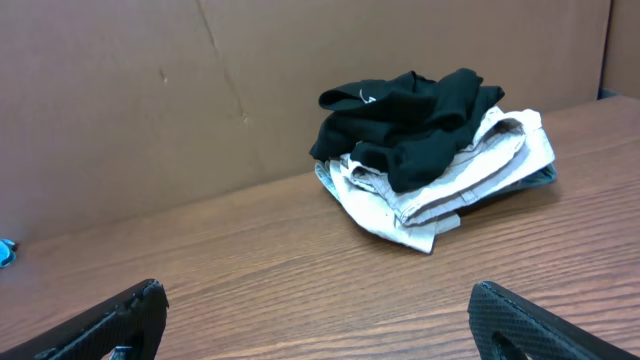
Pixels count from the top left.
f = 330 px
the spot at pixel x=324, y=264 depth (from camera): 39.0cm
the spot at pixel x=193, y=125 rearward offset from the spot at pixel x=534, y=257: 27.4cm
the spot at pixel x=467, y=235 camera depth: 36.8cm
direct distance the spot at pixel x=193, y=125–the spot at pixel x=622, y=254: 60.7cm
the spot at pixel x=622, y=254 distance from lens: 29.4cm
